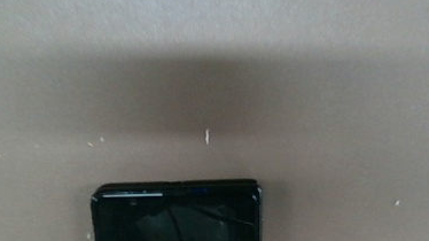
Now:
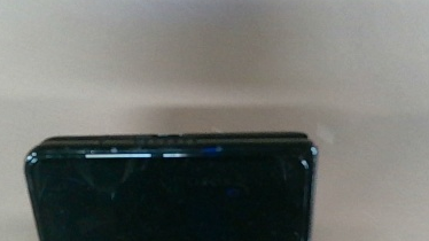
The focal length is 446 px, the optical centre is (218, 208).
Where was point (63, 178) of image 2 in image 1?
moved
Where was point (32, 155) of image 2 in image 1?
moved
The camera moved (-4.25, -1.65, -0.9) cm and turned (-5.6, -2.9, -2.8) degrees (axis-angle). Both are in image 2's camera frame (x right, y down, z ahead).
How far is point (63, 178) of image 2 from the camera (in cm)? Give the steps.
Same point in image 1: it moved, so can't triangulate
Depth: about 10.9 cm
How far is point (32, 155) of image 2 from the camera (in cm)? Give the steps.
Same point in image 1: it moved, so can't triangulate
Depth: about 10.8 cm
